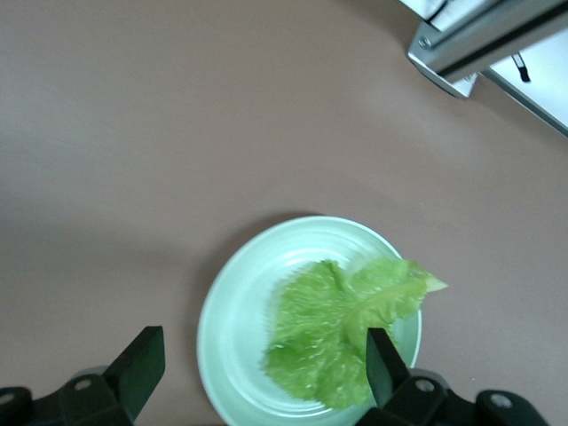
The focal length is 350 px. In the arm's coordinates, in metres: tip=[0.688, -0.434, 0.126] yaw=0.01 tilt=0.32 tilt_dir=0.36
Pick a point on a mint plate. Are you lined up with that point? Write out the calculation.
Mint plate: at (236, 319)
Spot straight below the gripper: (231, 298)
Gap right in the picture ≈ 0.004 m
Gap up in the picture ≈ -0.019 m
Picture right, in the arm's axes = (cos(yaw), sin(yaw)) = (cos(0.01), sin(0.01)) = (1.000, 0.010)
Picture up, in the arm's axes = (-sin(yaw), cos(yaw)) = (-0.010, 1.000)
Move = gap right * picture right + gap up * picture up = 0.004 * (1.000, 0.010) + (-0.019) * (-0.010, 1.000) = (0.004, -0.019) m
Goal = tip + move = (0.688, -0.434) + (0.004, -0.019) = (0.692, -0.453) m
Length of the move = sqrt(0.004^2 + (-0.019)^2) = 0.019 m
Lined up (within 0.02 m)? 0.019 < 0.02, so yes
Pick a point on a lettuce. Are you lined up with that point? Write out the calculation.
Lettuce: at (342, 324)
Spot straight below the gripper: (231, 298)
Gap right in the picture ≈ 0.096 m
Gap up in the picture ≈ -0.031 m
Picture right, in the arm's axes = (cos(yaw), sin(yaw)) = (cos(0.01), sin(0.01)) = (1.000, 0.010)
Picture up, in the arm's axes = (-sin(yaw), cos(yaw)) = (-0.010, 1.000)
Move = gap right * picture right + gap up * picture up = 0.096 * (1.000, 0.010) + (-0.031) * (-0.010, 1.000) = (0.096, -0.030) m
Goal = tip + move = (0.688, -0.434) + (0.096, -0.030) = (0.784, -0.464) m
Length of the move = sqrt(0.096^2 + (-0.030)^2) = 0.101 m
Lined up (within 0.02 m)? 0.101 >= 0.02, so no
